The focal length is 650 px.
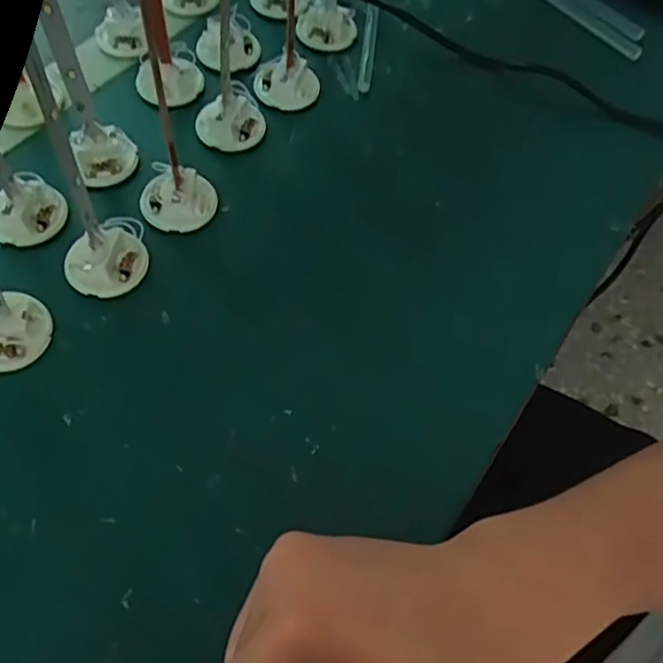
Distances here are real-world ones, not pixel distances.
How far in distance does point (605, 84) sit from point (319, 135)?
261 mm

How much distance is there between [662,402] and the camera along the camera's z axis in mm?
1113

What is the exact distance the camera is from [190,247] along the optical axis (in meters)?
0.339

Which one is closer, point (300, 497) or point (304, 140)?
point (300, 497)

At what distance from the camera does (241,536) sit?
26.3 cm

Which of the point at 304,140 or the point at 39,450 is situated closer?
the point at 39,450

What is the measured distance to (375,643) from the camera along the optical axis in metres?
0.180

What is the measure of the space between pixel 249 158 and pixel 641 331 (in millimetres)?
1029

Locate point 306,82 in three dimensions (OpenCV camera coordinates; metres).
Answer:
(-0.015, -0.150, 0.393)

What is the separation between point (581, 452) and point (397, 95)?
358mm

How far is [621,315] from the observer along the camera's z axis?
120.9 centimetres

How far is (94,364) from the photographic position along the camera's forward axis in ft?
0.970

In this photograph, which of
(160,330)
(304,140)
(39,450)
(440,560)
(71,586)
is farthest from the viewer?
(304,140)

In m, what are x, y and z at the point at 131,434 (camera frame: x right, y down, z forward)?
(-0.086, 0.044, 0.281)

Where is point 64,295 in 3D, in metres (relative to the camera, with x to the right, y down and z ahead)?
(-0.127, -0.017, 0.312)

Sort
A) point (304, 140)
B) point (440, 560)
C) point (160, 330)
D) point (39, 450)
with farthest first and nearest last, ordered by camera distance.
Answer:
1. point (304, 140)
2. point (160, 330)
3. point (39, 450)
4. point (440, 560)

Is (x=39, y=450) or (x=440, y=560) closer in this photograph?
(x=440, y=560)

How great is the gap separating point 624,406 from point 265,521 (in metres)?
0.987

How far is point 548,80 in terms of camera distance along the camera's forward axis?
0.403 metres

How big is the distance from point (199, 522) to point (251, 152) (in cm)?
21.1

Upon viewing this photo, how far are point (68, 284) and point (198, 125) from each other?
0.402ft

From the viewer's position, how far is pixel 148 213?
34.2cm

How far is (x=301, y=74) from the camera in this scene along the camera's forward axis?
0.392 metres
